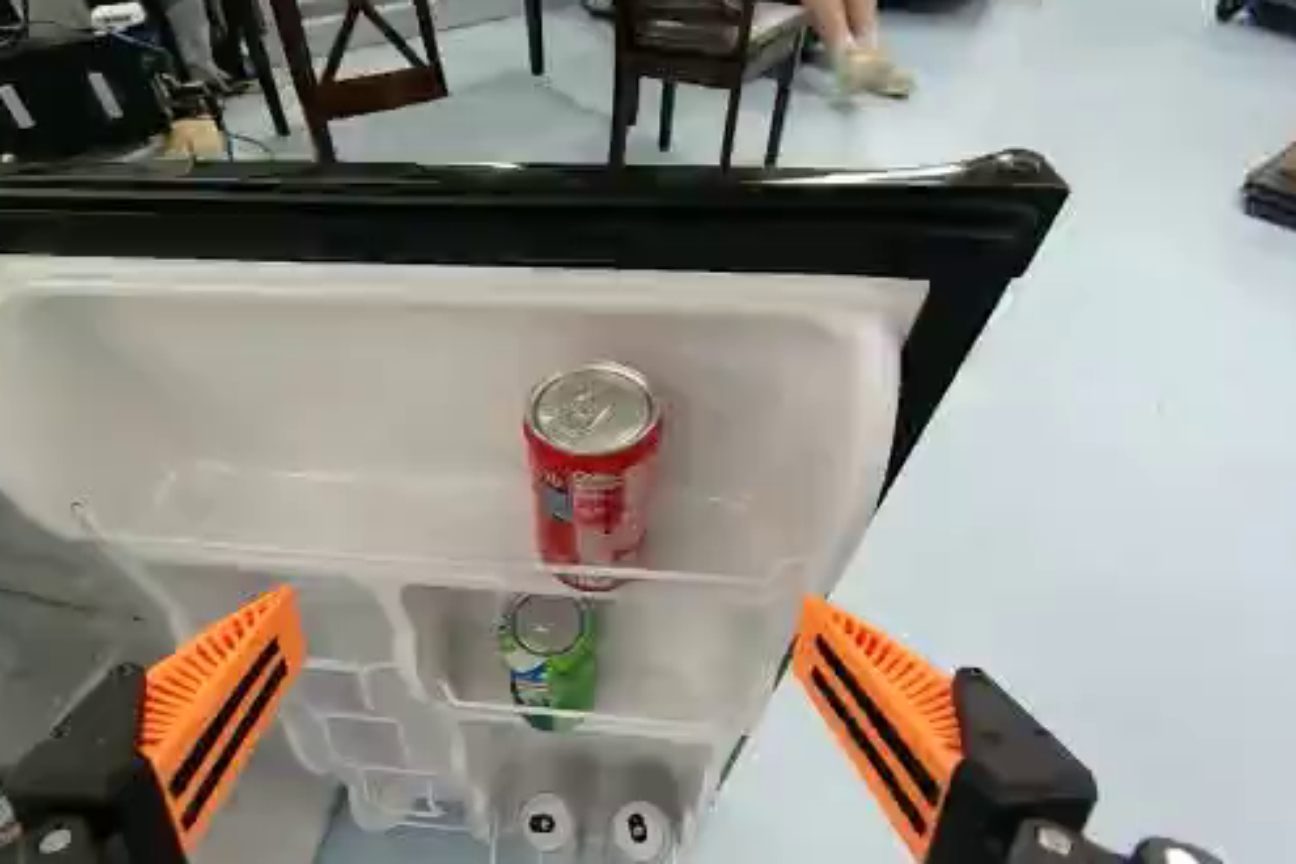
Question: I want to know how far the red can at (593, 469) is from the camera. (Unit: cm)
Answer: It's 23.7 cm away.

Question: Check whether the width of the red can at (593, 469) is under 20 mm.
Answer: no

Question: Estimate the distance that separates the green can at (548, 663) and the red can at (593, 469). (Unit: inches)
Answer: 7.2 in or so.

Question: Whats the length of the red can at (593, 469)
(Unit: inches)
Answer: That's around 3.4 in.

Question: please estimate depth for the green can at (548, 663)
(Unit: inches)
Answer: Around 14.8 in.

